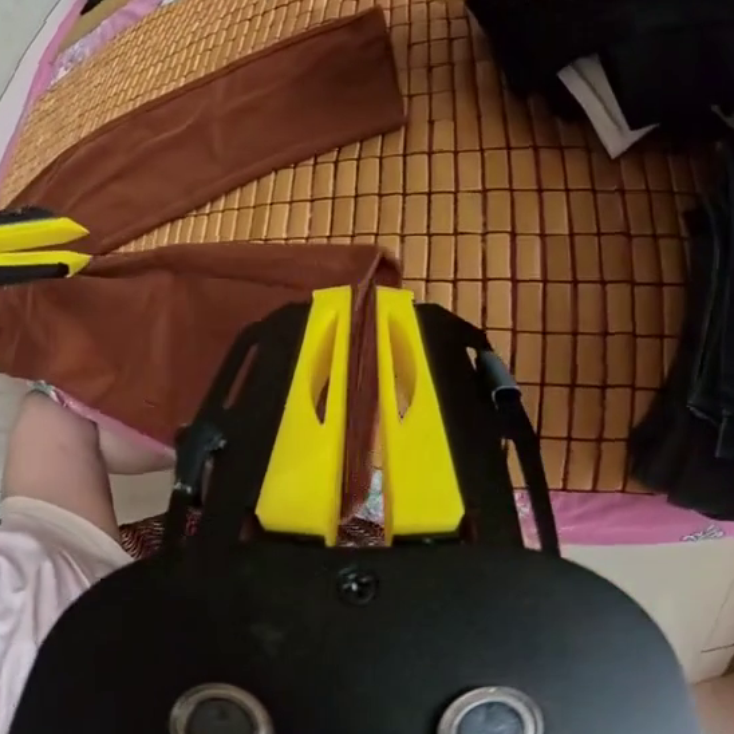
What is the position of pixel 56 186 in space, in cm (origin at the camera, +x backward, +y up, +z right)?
(-55.9, 34.1, -65.8)

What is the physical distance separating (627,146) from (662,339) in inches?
6.62

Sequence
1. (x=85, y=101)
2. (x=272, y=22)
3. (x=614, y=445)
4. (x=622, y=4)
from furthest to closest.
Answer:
(x=85, y=101)
(x=272, y=22)
(x=614, y=445)
(x=622, y=4)

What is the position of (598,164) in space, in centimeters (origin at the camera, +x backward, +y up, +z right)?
(-26.5, 17.2, 21.2)

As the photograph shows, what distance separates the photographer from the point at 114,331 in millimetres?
451

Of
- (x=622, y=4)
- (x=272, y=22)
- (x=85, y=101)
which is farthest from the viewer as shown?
(x=85, y=101)

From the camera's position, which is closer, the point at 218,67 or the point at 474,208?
the point at 474,208

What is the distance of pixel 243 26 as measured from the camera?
427mm

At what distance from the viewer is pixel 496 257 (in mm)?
301

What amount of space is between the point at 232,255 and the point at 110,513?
0.497 metres

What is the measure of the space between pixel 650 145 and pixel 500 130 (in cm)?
14.9

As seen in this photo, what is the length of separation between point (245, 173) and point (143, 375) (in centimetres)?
28.6

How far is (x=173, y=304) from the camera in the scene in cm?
41.5

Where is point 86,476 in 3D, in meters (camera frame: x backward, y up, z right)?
(-0.541, -0.213, -0.480)

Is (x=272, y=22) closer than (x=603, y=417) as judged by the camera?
No

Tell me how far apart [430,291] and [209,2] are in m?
0.772

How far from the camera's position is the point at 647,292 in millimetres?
255

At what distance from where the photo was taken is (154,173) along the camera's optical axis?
45.9cm

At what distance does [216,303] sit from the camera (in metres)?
0.392

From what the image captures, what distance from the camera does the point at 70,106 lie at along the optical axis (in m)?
0.640

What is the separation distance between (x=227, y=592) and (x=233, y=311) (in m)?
0.367

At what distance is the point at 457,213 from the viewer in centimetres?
31.5

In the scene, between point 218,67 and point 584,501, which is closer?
point 584,501
